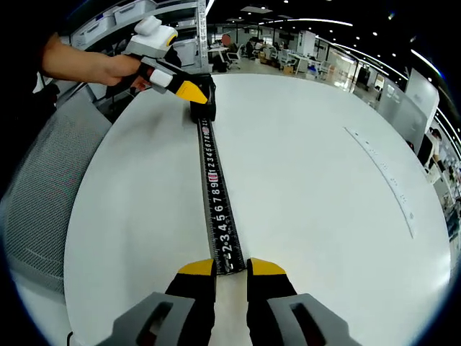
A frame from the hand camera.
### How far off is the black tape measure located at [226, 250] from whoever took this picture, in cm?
Around 11.9 cm.

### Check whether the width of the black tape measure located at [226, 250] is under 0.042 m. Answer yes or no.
yes

